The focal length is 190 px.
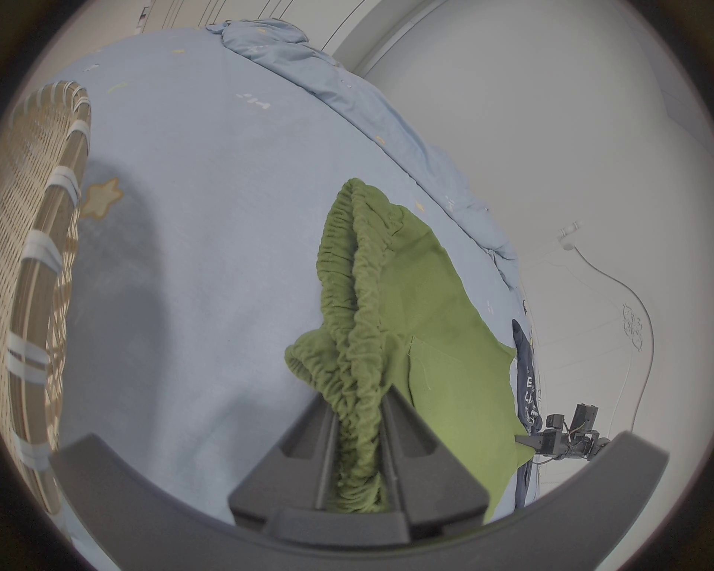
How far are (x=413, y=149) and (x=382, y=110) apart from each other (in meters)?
0.130

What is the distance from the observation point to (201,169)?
11.0 centimetres

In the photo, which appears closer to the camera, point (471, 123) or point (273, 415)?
point (273, 415)

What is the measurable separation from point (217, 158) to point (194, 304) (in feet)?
0.418

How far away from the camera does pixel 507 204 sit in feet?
4.169

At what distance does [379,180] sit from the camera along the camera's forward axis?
0.929 ft

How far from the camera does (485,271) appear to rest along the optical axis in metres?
0.517

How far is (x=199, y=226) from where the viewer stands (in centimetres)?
9.9

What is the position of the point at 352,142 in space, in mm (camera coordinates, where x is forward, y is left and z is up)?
(289, 8, 251)

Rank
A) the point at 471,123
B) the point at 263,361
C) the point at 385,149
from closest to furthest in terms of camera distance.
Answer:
the point at 263,361 → the point at 385,149 → the point at 471,123

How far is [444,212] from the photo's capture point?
45.7 centimetres

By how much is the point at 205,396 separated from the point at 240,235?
10.1 cm

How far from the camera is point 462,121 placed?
924 millimetres

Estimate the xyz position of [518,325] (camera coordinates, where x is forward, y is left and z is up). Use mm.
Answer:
(517, -540, -136)

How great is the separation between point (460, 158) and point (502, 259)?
37.01 inches

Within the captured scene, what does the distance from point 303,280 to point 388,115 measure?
504mm

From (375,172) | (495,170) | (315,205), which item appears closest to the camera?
(315,205)

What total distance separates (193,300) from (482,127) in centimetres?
163.5

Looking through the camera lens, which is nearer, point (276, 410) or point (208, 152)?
point (276, 410)

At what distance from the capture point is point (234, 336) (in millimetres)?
94

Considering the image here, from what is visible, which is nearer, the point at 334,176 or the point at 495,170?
the point at 334,176

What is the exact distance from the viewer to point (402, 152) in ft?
1.293

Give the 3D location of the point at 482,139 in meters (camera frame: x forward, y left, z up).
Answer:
(0.977, -0.867, 1.009)
